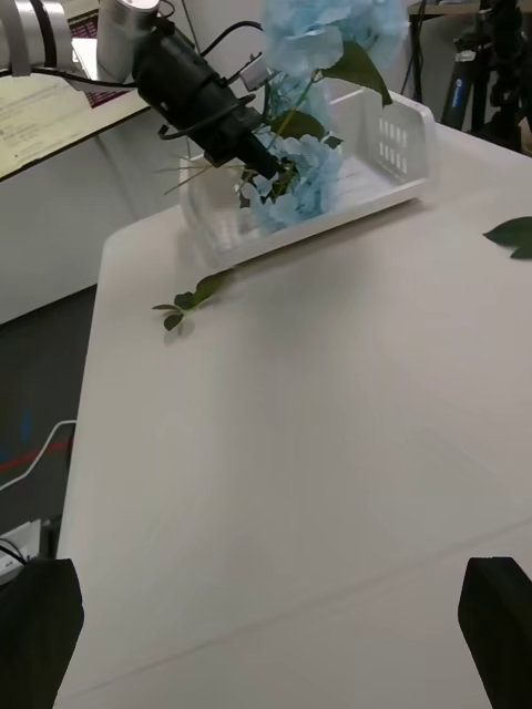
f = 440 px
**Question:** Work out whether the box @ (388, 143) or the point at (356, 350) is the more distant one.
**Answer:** box @ (388, 143)

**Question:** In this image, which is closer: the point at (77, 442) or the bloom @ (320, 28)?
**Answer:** bloom @ (320, 28)

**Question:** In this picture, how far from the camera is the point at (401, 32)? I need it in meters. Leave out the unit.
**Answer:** 0.426

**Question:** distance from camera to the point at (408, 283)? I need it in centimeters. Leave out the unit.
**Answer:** 52.6

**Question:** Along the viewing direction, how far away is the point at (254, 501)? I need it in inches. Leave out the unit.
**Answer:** 15.0

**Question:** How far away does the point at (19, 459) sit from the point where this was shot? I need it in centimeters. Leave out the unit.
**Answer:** 167.5

